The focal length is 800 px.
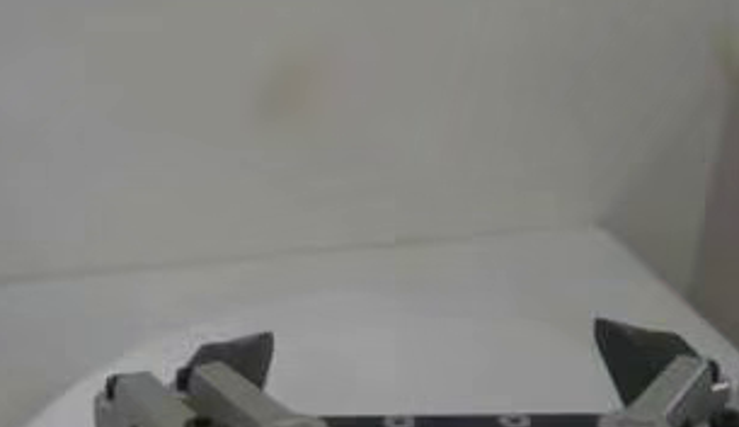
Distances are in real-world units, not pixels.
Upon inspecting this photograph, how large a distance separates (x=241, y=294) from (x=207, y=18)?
0.719 ft

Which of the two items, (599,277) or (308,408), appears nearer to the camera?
(308,408)

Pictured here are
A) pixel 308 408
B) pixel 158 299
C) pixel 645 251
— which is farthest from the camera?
pixel 645 251

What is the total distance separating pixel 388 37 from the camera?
2.161 feet

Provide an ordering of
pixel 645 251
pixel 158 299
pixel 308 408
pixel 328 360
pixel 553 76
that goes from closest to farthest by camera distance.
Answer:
pixel 308 408, pixel 328 360, pixel 158 299, pixel 553 76, pixel 645 251

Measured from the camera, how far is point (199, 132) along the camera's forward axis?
2.155 feet

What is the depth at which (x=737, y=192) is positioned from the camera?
75.3 centimetres

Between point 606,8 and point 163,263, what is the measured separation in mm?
439

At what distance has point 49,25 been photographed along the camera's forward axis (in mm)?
618

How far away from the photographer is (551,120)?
2.303ft

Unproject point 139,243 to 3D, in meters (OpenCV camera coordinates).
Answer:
(-0.191, 0.024, 0.675)

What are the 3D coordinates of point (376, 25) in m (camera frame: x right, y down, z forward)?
(0.006, -0.156, 0.654)

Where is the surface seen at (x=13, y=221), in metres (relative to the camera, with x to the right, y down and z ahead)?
(-0.287, 0.006, 0.655)

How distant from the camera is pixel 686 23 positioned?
69.7 cm

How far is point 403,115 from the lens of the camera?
679mm

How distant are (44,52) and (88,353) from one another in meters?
0.24

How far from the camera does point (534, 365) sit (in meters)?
0.47

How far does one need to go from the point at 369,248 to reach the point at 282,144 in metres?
0.12

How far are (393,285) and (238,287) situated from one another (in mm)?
121

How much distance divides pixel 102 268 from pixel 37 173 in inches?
3.67

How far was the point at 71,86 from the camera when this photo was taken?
632 millimetres

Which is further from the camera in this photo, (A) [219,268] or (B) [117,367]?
(A) [219,268]

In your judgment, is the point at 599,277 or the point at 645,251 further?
the point at 645,251
